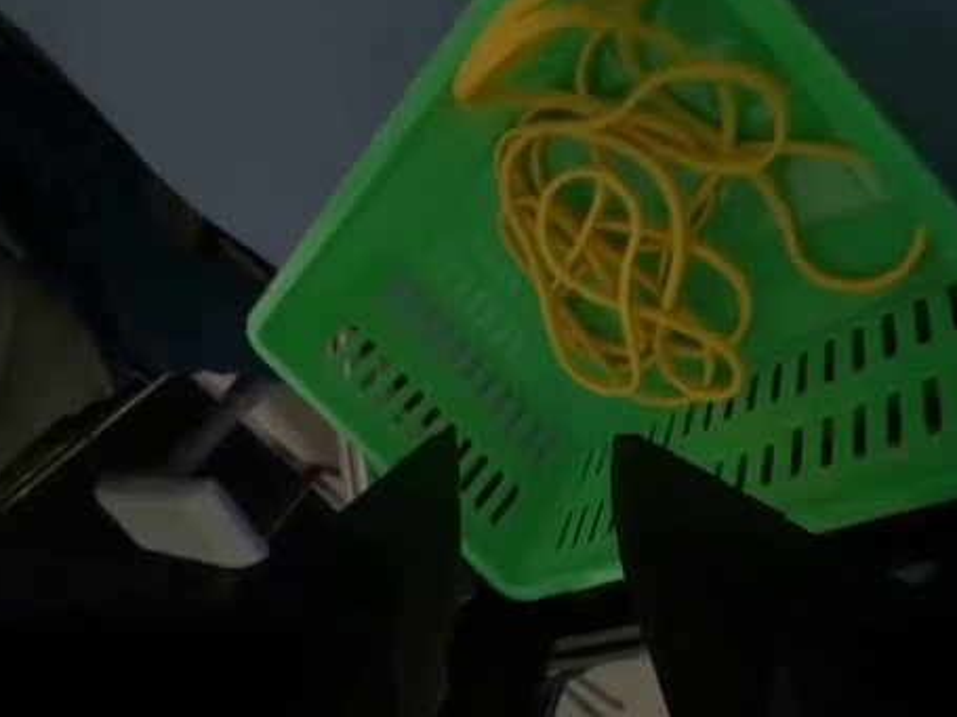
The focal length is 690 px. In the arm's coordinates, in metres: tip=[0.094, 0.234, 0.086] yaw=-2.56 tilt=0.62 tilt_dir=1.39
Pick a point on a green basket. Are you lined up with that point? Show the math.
Green basket: pixel (922, 400)
Going straight down, the gripper lands at: (670, 216)
Offset right in the image ≈ 0.057 m
Offset up in the image ≈ -0.009 m
Image right, in the arm's axes = (cos(yaw), sin(yaw)) = (cos(-2.56), sin(-2.56)) = (-0.836, -0.549)
Image up, in the arm's axes = (-sin(yaw), cos(yaw)) = (0.549, -0.836)
Move = offset right * image right + offset up * image up = 0.057 * (-0.836, -0.549) + (-0.009) * (0.549, -0.836) = (-0.053, -0.024) m
Target = tip + move = (0.094, 0.234) + (-0.053, -0.024) = (0.041, 0.210) m
Length of the move = sqrt((-0.053)^2 + (-0.024)^2) = 0.058 m
Lined up (within 0.02 m)? 0.058 >= 0.02, so no
